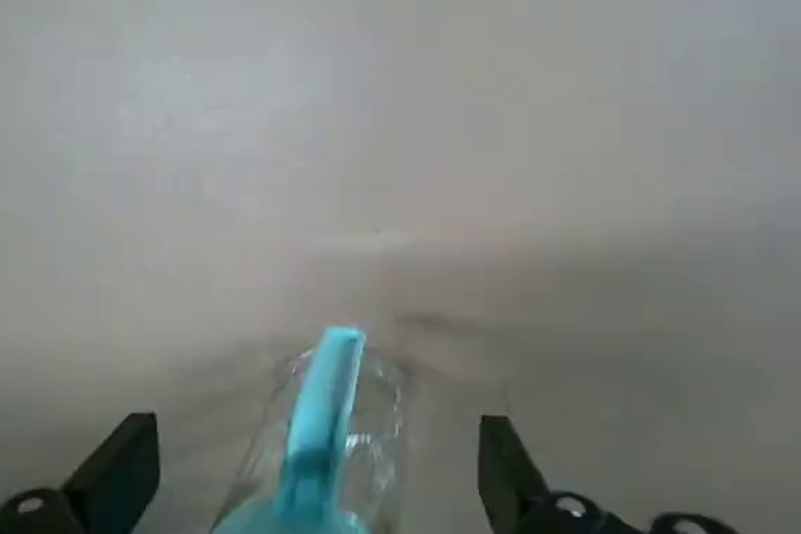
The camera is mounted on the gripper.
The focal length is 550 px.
The estimated depth of the bottle located at 360,428 from the camera is 33.9 centimeters.
The alignment correction needed for the bottle located at 360,428 in the tool frame is 1.1 centimeters to the right and 8.4 centimeters down.
